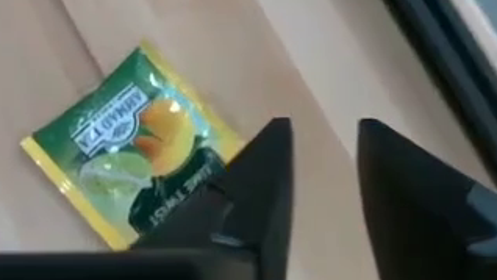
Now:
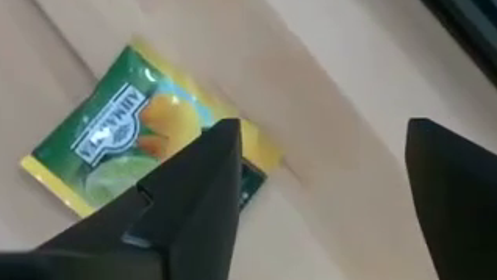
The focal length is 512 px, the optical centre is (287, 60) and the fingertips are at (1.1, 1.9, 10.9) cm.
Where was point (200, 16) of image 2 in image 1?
[208, 30]
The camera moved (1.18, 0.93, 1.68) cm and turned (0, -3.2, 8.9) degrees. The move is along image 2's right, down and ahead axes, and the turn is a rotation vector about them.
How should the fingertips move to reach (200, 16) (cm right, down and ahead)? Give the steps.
Same point in image 1: (208, 30)
Lens distortion: small
With the camera's turn undone = (208, 30) rotated by (0, 3.2, -8.9) degrees = (233, 41)
Parallax in x = 233 - 200 = 33 px
Pixels from centre = 233 - 287 = -54 px
Depth = (focal length · move right - pixels from centre · move ahead) / parallax = (512 · 1.18 - (-54) · 1.68) / 33 = (604.16 - (-90.72)) / 33 = 694.88 / 33 = 21.1 cm
Right of the camera = (x - centre x) · depth / focal length = (200 - 287) · 21.1 / 512 = -3.6 cm
Down from the camera = (y - centre y) · depth / focal length = (16 - 60) · 21.1 / 512 = -1.8 cm
Offset = (right, down, depth) - fingertips = (-3.6, -1.8, 21.1) - (1.1, 1.9, 10.9) = (-4.7, -3.7, 10.2) cm
Between the fingers? no
